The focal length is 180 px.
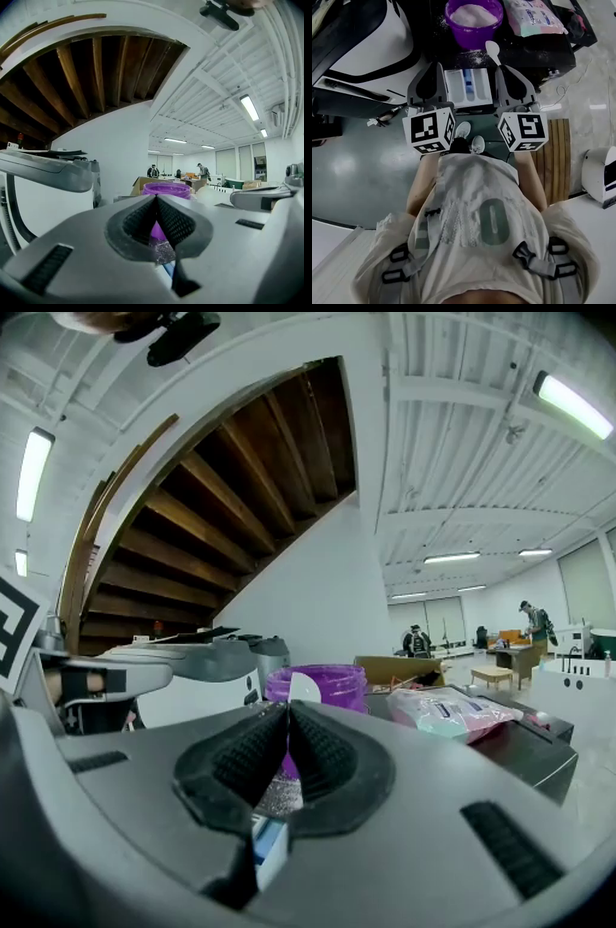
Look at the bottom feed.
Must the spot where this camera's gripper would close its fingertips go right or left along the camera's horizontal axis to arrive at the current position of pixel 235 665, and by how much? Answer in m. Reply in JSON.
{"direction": "left", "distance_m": 0.224}

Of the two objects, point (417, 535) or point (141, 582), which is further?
point (417, 535)

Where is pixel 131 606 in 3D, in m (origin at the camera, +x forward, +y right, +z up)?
(1.043, -1.369, 0.096)

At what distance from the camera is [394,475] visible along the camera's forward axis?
146.9 centimetres

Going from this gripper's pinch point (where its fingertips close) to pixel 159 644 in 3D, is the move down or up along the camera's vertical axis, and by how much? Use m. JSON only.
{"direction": "down", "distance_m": 0.038}

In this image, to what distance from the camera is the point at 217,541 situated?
1.165 meters

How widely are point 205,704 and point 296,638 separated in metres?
1.280

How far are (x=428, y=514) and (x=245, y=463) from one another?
7.832ft

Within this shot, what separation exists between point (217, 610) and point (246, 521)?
1.014 metres

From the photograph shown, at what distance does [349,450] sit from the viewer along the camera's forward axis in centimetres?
115.7

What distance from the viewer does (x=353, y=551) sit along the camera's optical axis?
1659 millimetres

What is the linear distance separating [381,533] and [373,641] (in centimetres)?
157.3

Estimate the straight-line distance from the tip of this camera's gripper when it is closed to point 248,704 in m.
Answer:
0.574

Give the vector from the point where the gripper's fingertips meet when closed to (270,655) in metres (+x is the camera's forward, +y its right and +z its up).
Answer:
(1.035, -0.225, -0.182)

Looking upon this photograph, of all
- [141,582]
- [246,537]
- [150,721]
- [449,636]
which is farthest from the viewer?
[449,636]

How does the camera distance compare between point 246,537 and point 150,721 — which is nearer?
point 150,721

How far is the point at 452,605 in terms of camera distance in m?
4.524

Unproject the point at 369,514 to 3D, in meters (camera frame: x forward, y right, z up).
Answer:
(1.792, 0.702, 1.151)

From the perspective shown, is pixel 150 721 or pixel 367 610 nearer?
pixel 150 721

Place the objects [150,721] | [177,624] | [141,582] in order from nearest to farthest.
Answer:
1. [150,721]
2. [141,582]
3. [177,624]

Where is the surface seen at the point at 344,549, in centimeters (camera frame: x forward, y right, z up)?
(166.1, 35.9, 67.1)

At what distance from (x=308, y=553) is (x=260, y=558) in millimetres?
482

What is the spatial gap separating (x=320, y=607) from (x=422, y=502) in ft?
6.270

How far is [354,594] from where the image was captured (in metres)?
1.657

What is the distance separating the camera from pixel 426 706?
282 mm

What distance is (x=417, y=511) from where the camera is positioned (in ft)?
6.668

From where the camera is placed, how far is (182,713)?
0.393 metres
